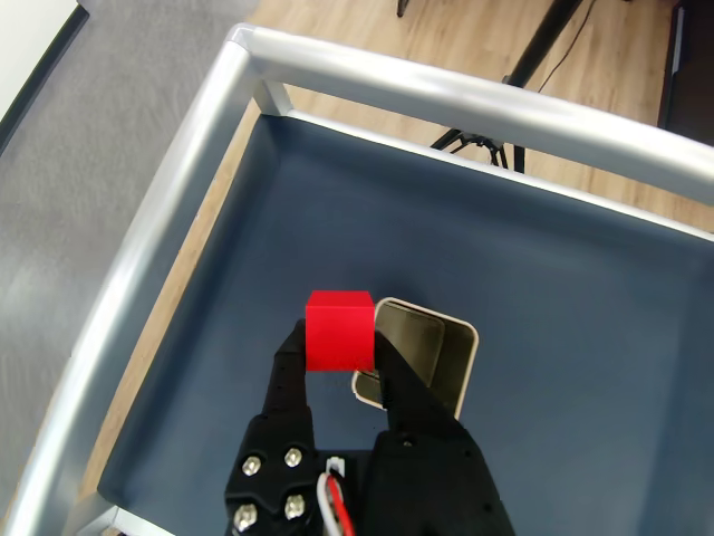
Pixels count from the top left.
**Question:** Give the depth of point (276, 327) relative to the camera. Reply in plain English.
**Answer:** 27 centimeters, roughly.

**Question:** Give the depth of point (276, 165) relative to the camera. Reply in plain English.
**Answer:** 28 centimeters, roughly.

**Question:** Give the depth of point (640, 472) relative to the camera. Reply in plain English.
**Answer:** 24 centimeters, roughly.

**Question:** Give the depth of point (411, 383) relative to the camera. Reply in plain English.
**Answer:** 10 centimeters, roughly.

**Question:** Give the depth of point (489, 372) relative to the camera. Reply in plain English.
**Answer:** 26 centimeters, roughly.

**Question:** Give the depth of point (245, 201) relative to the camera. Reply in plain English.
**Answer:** 28 centimeters, roughly.

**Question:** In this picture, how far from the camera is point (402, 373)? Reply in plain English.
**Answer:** Somewhere near 11 centimeters.

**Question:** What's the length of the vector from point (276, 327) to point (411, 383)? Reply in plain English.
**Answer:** Straight line: 20 centimeters.

